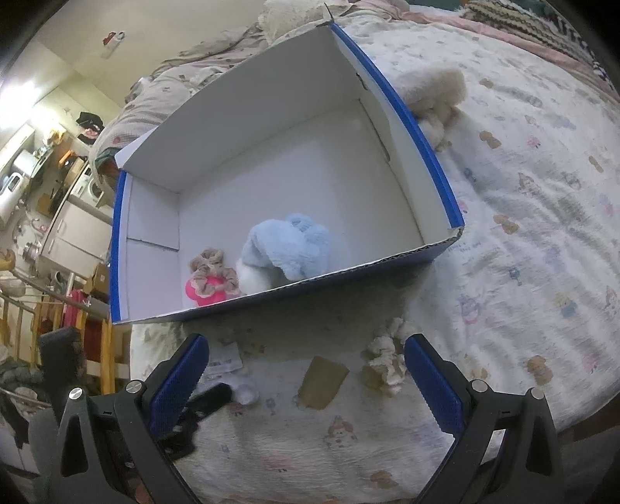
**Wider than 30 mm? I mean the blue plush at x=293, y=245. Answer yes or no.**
yes

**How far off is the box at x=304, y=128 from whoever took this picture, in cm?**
27 cm

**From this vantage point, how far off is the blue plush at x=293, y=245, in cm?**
17 cm

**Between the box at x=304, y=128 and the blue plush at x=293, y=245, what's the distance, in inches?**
8 in

